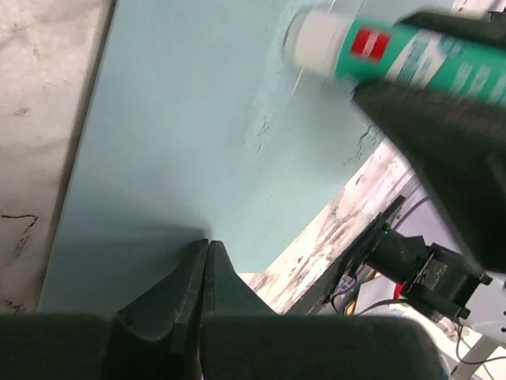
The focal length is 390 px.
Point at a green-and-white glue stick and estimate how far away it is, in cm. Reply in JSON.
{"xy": [338, 47], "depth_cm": 11.1}
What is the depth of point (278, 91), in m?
0.133
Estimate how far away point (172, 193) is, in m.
0.117
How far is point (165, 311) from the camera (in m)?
0.081
